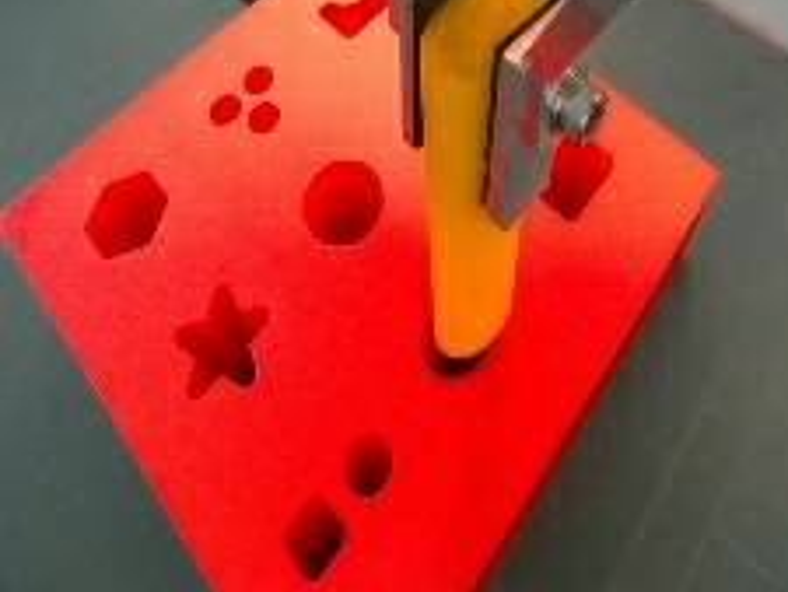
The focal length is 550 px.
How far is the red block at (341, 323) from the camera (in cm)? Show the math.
Physical span ≈ 23.3 cm
Opposite edges: (81, 151), (554, 464)
Span in pixels = √((554 - 81)² + (464 - 151)²) = 567 px
Distance = focal length · physical span / span in pixels = 550 · 23.3 / 567 = 22.6 cm
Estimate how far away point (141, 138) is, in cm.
25.5
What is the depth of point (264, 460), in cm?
19.3
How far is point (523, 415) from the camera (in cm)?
19.9
